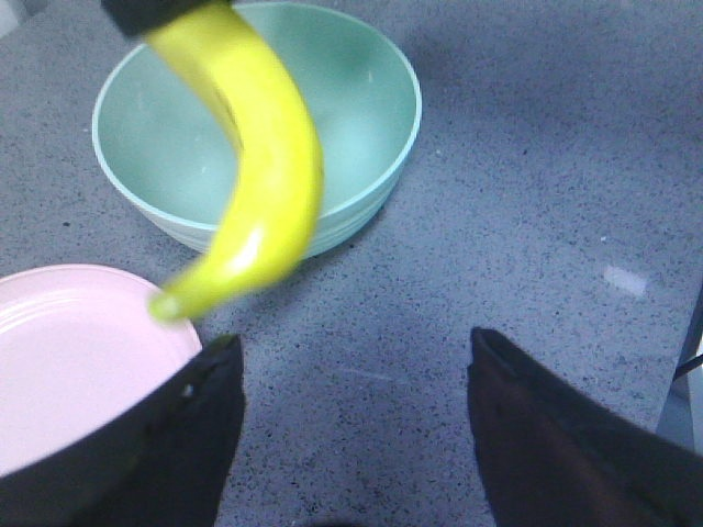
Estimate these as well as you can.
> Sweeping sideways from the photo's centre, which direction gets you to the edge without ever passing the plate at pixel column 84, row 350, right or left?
right
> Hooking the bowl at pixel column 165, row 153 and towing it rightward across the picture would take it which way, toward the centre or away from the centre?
toward the centre
